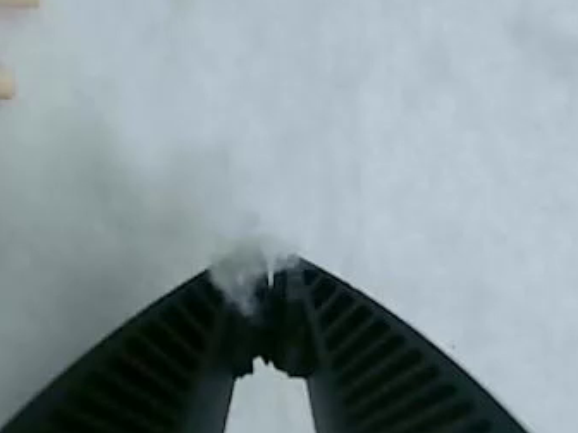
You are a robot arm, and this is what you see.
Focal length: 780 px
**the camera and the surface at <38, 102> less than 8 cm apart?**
no

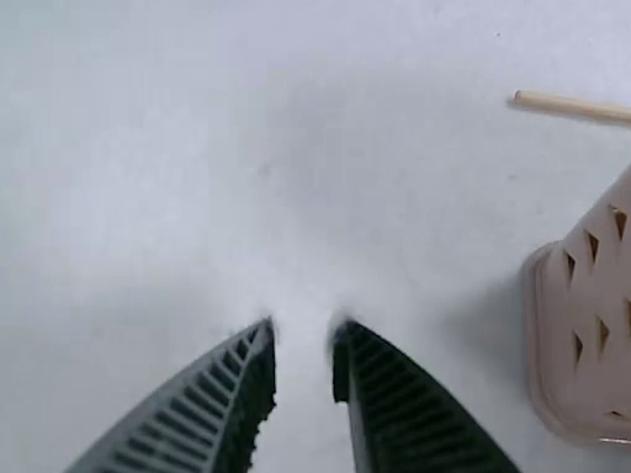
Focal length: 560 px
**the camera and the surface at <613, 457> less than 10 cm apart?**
no

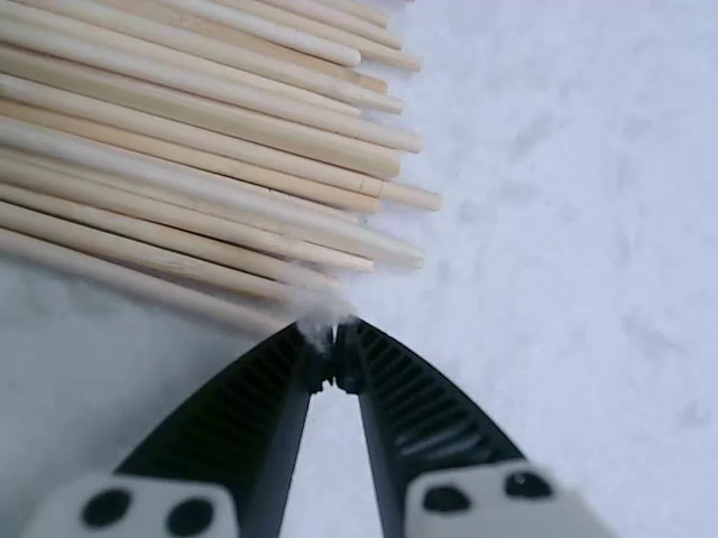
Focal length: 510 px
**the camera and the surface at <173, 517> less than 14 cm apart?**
yes

